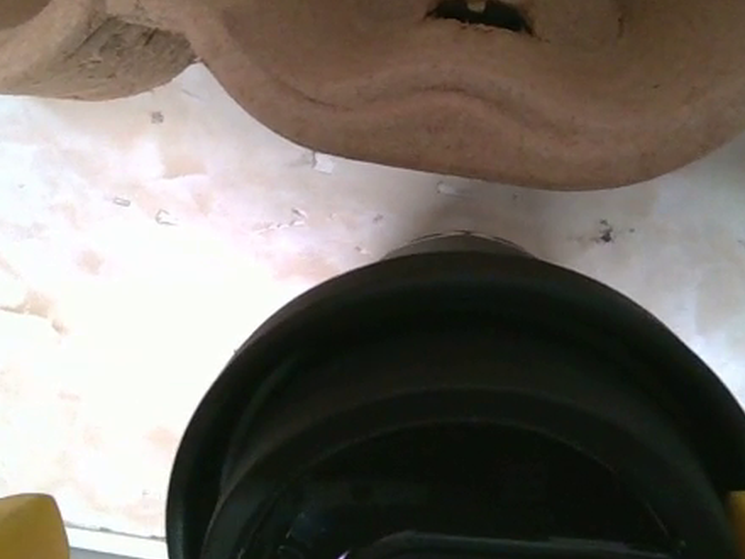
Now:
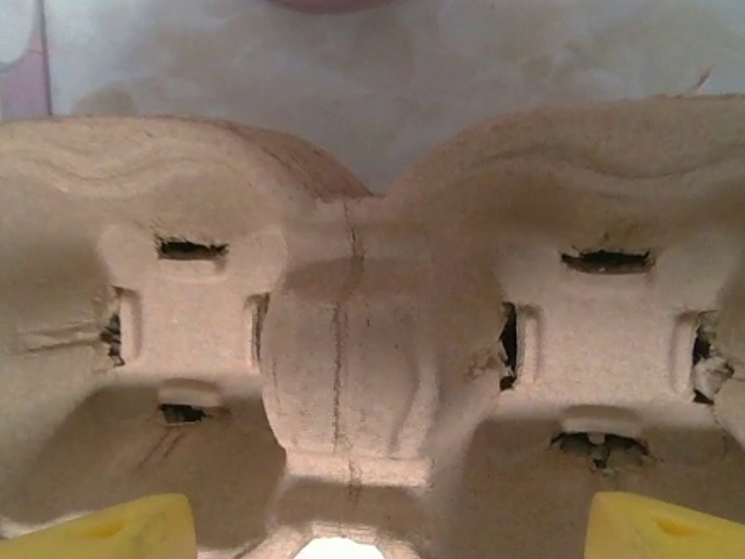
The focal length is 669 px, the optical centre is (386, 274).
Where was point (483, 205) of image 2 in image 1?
out of view
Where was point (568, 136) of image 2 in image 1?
out of view
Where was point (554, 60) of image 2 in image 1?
out of view
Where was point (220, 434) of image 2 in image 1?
out of view
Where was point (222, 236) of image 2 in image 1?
out of view
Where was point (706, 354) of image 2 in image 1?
out of view
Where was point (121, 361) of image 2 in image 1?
out of view
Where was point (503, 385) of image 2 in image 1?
out of view
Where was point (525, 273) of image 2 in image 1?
out of view
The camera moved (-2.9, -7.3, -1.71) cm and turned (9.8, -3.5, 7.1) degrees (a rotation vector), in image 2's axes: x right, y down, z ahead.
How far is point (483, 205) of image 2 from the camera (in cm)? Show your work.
Same point in image 1: out of view, so can't triangulate
Depth ≈ 13.4 cm
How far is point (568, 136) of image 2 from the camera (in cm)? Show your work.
Same point in image 1: out of view, so can't triangulate
Depth ≈ 12.0 cm
